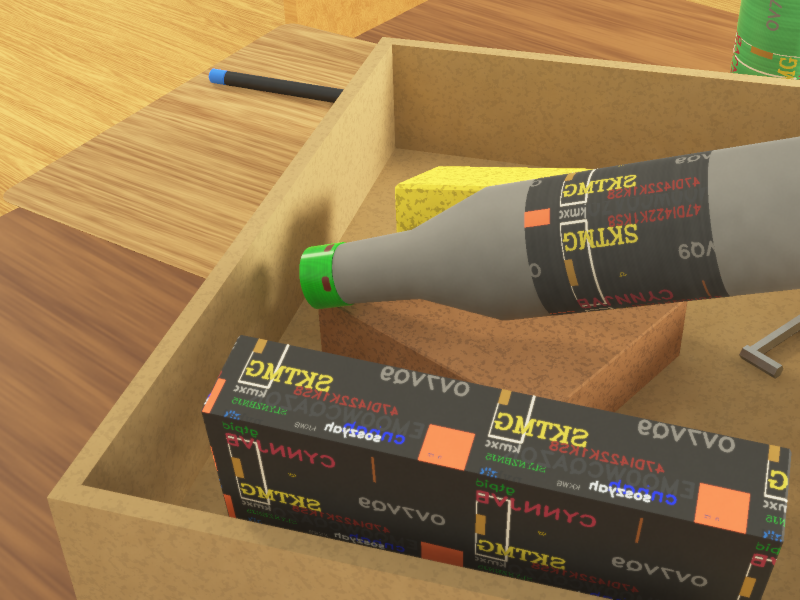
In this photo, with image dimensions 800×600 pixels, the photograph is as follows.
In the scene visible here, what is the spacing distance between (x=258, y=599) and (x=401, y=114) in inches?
15.62

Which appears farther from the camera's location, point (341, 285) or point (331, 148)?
point (331, 148)

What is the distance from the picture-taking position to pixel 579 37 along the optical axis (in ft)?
2.932

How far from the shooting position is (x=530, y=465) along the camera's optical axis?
37.0 cm

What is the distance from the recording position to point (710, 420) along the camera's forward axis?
548mm

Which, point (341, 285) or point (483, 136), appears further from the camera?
point (483, 136)

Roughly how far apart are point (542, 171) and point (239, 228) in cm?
19.3

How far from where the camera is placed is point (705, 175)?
459mm

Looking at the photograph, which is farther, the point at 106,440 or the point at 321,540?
the point at 106,440

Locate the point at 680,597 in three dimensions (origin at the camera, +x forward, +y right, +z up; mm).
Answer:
(387, 92, -98)

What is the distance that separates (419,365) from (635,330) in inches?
3.99

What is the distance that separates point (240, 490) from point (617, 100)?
380mm

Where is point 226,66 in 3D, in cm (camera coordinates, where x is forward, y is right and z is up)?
(86.9, -12.8, 17.2)

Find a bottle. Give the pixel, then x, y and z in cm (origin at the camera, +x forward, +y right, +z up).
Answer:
(588, 240), at (47.3, 7.6, 2.4)

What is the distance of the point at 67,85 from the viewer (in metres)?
2.375

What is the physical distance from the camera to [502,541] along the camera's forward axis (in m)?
0.394

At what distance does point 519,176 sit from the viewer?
0.589 meters

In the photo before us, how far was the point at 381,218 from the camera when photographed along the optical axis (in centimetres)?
69.3
